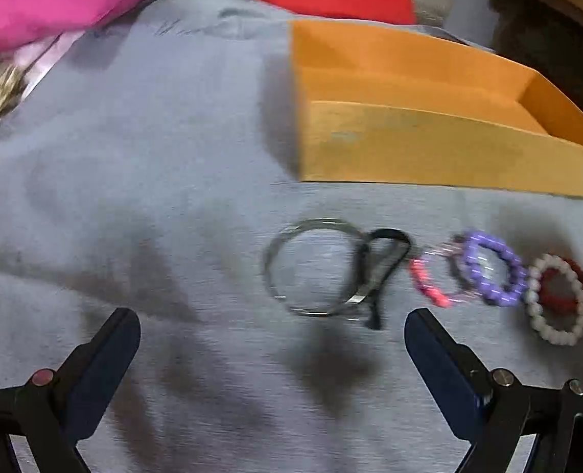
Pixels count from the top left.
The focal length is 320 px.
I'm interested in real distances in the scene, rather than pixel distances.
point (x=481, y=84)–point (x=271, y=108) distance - 295 mm
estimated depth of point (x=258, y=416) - 130 mm
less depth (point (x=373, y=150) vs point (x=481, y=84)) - point (x=373, y=150)
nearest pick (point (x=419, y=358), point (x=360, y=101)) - point (x=419, y=358)
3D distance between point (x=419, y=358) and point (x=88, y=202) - 229 mm
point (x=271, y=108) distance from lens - 271 mm
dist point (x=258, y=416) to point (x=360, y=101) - 281 mm
